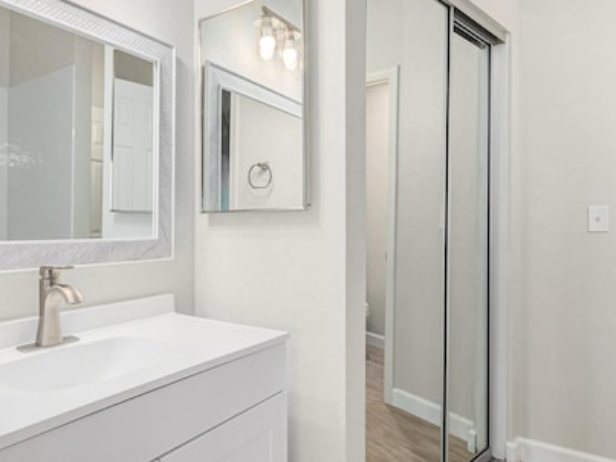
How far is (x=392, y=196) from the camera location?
175cm

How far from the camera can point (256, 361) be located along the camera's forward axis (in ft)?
3.97

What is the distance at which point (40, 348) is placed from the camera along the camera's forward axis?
1.10 metres

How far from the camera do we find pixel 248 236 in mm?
1558

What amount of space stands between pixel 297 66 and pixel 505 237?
4.82 feet

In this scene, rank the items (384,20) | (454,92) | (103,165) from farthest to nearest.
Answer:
(454,92) > (384,20) > (103,165)

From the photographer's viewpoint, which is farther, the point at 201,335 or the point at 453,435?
the point at 453,435

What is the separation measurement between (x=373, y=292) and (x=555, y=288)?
120 cm

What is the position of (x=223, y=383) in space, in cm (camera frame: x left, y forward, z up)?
(19, 109, -35)

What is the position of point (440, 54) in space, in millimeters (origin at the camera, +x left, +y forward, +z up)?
(-505, 1978, 686)

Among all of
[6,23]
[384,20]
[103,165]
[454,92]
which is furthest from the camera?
[454,92]

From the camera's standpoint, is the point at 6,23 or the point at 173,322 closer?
the point at 6,23

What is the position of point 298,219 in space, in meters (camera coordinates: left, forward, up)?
(0.03, 1.45, 0.03)

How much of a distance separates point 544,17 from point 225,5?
161 cm

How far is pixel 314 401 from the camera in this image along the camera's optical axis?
143 centimetres

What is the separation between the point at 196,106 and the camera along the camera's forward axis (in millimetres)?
1664

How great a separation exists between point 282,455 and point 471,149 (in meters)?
1.60

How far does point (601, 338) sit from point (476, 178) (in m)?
0.87

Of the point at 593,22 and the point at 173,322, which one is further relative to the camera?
the point at 593,22

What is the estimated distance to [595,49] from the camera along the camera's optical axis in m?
2.32

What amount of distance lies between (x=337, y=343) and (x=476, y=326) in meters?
1.21

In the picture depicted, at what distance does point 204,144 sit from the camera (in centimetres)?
161

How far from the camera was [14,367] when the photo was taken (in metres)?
1.00
